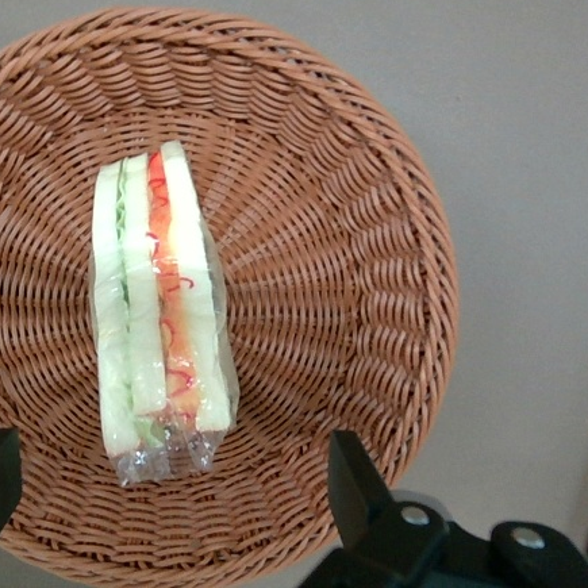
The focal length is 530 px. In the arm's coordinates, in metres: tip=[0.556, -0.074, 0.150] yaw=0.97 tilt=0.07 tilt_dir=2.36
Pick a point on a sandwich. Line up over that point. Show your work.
Sandwich: at (158, 306)
Going straight down, the gripper lands at: (181, 412)
Gap right in the picture: about -0.010 m
Gap up in the picture: about 0.034 m
Picture right, in the arm's axes = (cos(yaw), sin(yaw)) = (cos(0.97), sin(0.97)) = (0.565, 0.825)
Picture up, in the arm's axes = (-sin(yaw), cos(yaw)) = (-0.825, 0.565)
Move = gap right * picture right + gap up * picture up = -0.010 * (0.565, 0.825) + 0.034 * (-0.825, 0.565) = (-0.034, 0.011) m
New position = tip + move = (0.556, -0.074) + (-0.034, 0.011) = (0.522, -0.063) m
Length of the move = sqrt((-0.034)^2 + 0.011^2) = 0.036 m
Already lined up (within 0.02 m)? 0.036 >= 0.02, so no
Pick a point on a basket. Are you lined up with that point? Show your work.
Basket: at (349, 142)
Going straight down, the gripper lands at: (181, 412)
Gap right in the picture: about 0.080 m
Gap up in the picture: about 0.104 m
Picture right, in the arm's axes = (cos(yaw), sin(yaw)) = (cos(0.97), sin(0.97)) = (0.565, 0.825)
Picture up, in the arm's axes = (-sin(yaw), cos(yaw)) = (-0.825, 0.565)
Move = gap right * picture right + gap up * picture up = 0.080 * (0.565, 0.825) + 0.104 * (-0.825, 0.565) = (-0.041, 0.125) m
New position = tip + move = (0.556, -0.074) + (-0.041, 0.125) = (0.515, 0.051) m
Length of the move = sqrt((-0.041)^2 + 0.125^2) = 0.132 m
Lined up (within 0.02 m)? 0.132 >= 0.02, so no
